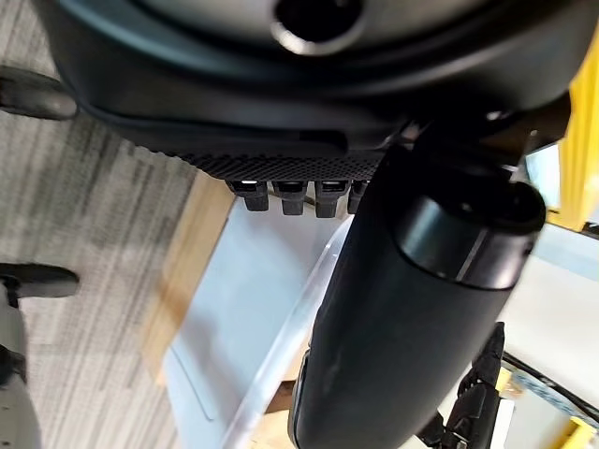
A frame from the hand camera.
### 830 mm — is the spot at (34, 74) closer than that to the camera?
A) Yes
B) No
A

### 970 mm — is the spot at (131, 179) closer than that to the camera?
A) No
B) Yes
B

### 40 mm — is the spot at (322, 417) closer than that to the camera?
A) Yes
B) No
B

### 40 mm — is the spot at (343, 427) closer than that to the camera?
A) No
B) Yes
A

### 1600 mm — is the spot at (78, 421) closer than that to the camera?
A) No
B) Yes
B

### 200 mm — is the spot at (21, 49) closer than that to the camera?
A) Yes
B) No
B

